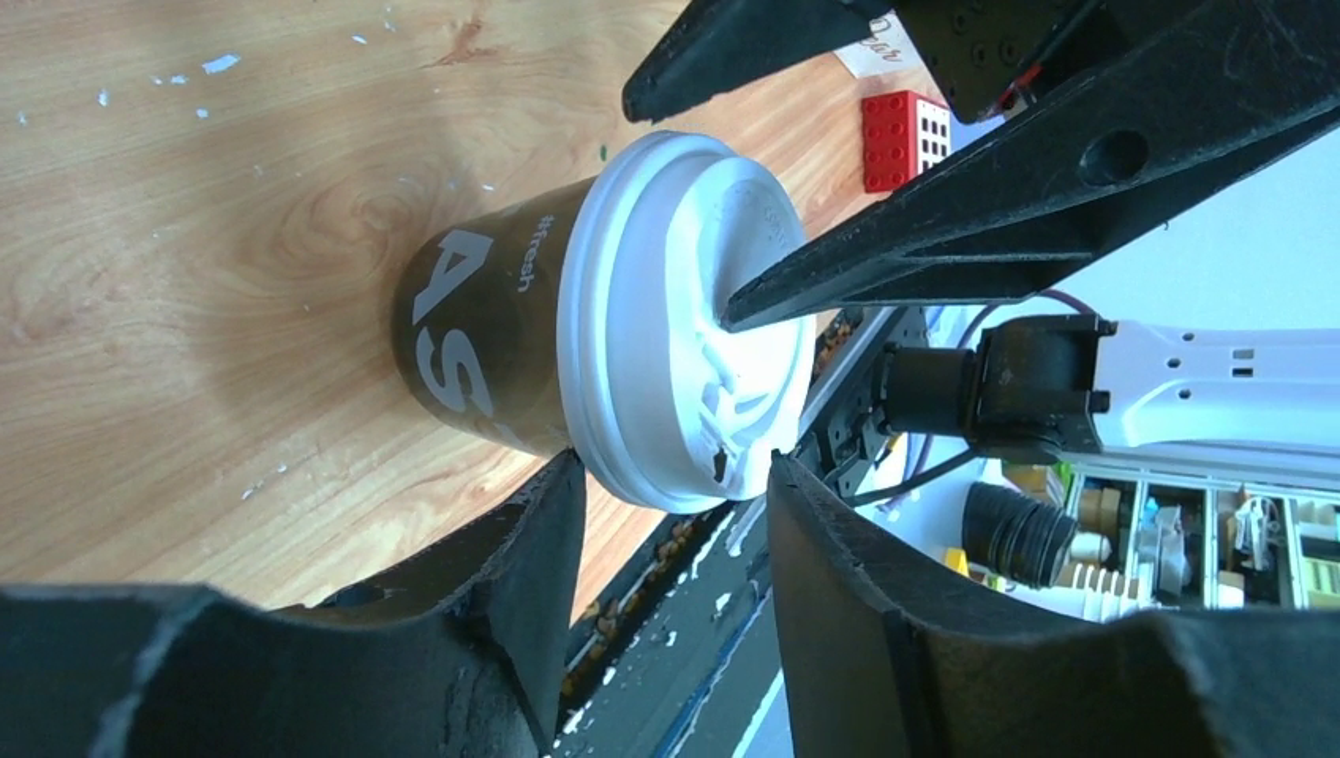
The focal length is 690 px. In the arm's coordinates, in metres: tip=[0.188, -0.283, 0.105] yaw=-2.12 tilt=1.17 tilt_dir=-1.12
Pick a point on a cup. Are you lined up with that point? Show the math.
Cup: at (564, 348)
Spot straight below the gripper: (675, 465)
Gap right in the image ≈ -0.027 m
Gap up in the image ≈ 0.025 m
Image right, in the arm's axes = (cos(yaw), sin(yaw)) = (cos(-2.12), sin(-2.12)) = (-0.522, -0.853)
Image up, in the arm's axes = (-sin(yaw), cos(yaw)) = (0.853, -0.522)
Move = gap right · image right + gap up · image up = -0.027 · (-0.522, -0.853) + 0.025 · (0.853, -0.522) = (0.035, 0.010) m
Goal = tip + move = (0.188, -0.283) + (0.035, 0.010) = (0.223, -0.273) m
Length of the move = √(0.035² + 0.010²) = 0.036 m
Lined up (within 0.02 m)? 0.036 ≥ 0.02, so no
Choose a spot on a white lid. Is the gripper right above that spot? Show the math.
White lid: at (681, 390)
Spot straight below the gripper: (675, 465)
Gap right in the image ≈ -0.010 m
Gap up in the image ≈ 0.016 m
Image right, in the arm's axes = (cos(yaw), sin(yaw)) = (cos(-2.12), sin(-2.12)) = (-0.522, -0.853)
Image up, in the arm's axes = (-sin(yaw), cos(yaw)) = (0.853, -0.522)
Move = gap right · image right + gap up · image up = -0.010 · (-0.522, -0.853) + 0.016 · (0.853, -0.522) = (0.019, 0.000) m
Goal = tip + move = (0.188, -0.283) + (0.019, 0.000) = (0.207, -0.283) m
Length of the move = √(0.019² + 0.000²) = 0.019 m
Lined up (within 0.02 m)? 0.019 < 0.02, so yes
